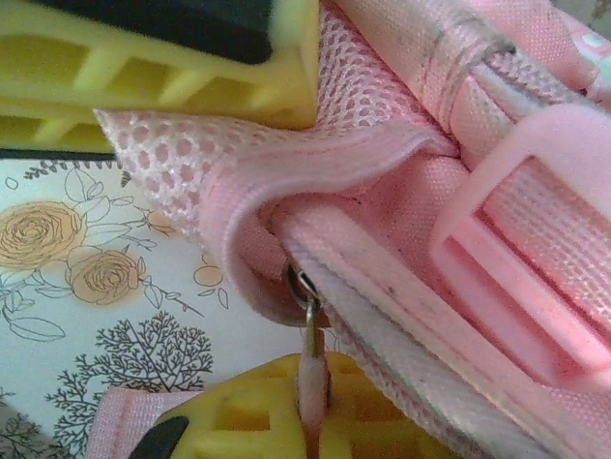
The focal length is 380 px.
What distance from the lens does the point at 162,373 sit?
139mm

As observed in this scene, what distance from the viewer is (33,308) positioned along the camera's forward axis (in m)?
0.146

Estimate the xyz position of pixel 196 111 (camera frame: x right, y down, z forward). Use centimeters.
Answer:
(-1.6, -1.7, 5.4)

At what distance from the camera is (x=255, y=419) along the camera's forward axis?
0.237ft

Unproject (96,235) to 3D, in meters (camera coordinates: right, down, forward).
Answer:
(-0.096, 0.003, 0.172)

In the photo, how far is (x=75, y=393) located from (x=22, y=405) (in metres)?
0.015

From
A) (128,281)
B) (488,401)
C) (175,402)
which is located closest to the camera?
(488,401)

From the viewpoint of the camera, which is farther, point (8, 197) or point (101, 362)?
point (8, 197)

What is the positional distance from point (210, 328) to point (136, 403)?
0.037m

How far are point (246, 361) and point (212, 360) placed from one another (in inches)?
0.51

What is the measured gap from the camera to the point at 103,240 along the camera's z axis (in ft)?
0.563

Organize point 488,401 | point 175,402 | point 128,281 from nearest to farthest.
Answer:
point 488,401
point 175,402
point 128,281

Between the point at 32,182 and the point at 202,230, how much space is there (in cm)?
18.0

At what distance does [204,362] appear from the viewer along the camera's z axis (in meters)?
0.145

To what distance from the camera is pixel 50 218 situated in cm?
17.4

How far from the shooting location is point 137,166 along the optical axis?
5.3 centimetres

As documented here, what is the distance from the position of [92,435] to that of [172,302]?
0.053m

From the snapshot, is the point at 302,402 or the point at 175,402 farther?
the point at 175,402

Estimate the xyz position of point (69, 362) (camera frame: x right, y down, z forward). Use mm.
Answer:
(-86, 48, 135)

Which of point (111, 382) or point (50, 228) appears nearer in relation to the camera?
point (111, 382)

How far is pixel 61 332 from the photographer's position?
0.465 feet

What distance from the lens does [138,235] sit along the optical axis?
177mm

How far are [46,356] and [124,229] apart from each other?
0.207 feet
